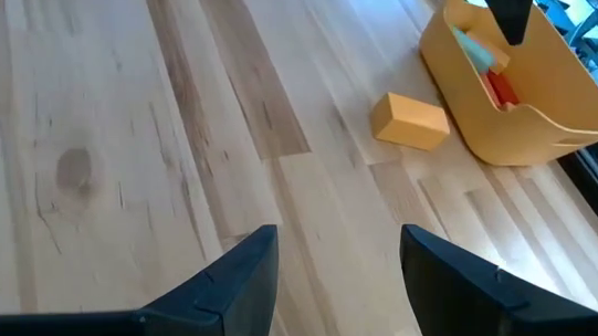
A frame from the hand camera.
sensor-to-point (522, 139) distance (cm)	31
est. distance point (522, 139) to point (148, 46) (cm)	31
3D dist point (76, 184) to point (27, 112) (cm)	5
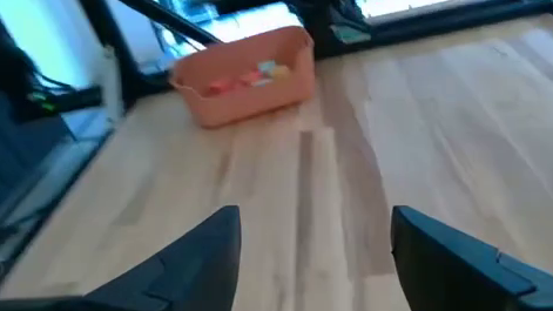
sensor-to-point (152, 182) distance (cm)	49
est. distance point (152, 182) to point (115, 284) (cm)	44
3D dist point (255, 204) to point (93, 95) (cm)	53
